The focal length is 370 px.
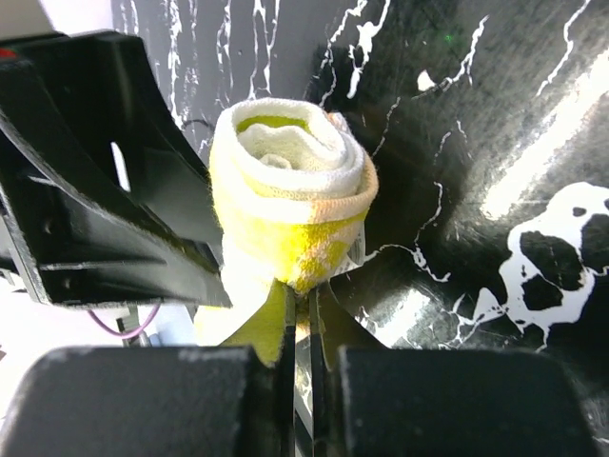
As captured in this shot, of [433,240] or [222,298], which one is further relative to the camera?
[222,298]

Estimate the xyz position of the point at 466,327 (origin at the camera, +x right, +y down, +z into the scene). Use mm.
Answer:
(51, 31, 120)

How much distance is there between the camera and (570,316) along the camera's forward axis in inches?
3.66

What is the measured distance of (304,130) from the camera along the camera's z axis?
127 millimetres

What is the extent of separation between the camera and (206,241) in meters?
0.211

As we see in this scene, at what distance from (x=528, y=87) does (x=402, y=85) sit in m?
0.040

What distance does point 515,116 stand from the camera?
9.4 centimetres

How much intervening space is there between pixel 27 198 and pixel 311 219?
11.2 cm

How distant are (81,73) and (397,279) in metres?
0.159

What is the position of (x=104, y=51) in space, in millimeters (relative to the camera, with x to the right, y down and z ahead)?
(-91, -81, 165)

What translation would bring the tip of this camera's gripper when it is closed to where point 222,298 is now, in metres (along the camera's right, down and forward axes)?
(-0.036, 0.010, 0.016)

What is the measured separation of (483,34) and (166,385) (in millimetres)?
108

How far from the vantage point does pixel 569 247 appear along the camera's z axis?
0.090 metres

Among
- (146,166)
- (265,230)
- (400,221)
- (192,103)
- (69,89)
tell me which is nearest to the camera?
(265,230)

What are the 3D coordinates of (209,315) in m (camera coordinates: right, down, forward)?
(-0.047, 0.040, 0.178)

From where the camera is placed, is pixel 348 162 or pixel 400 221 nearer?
pixel 348 162

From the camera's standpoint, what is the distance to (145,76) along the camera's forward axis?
0.586ft

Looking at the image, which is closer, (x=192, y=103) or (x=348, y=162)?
(x=348, y=162)

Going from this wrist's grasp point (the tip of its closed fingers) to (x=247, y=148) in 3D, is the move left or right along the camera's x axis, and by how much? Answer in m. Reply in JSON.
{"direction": "left", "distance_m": 0.017}

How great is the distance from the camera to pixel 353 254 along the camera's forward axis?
5.23 inches

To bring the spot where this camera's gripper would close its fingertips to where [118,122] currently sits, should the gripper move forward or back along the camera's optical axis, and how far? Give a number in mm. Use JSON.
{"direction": "forward", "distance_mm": 32}

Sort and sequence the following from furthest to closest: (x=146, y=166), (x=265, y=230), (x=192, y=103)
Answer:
(x=192, y=103), (x=146, y=166), (x=265, y=230)

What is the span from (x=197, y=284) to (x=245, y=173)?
74 mm

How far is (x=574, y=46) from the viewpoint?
81mm

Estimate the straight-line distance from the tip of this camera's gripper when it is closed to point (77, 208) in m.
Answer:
0.097

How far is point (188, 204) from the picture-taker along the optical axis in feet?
0.653

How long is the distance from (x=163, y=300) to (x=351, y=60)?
0.131 meters
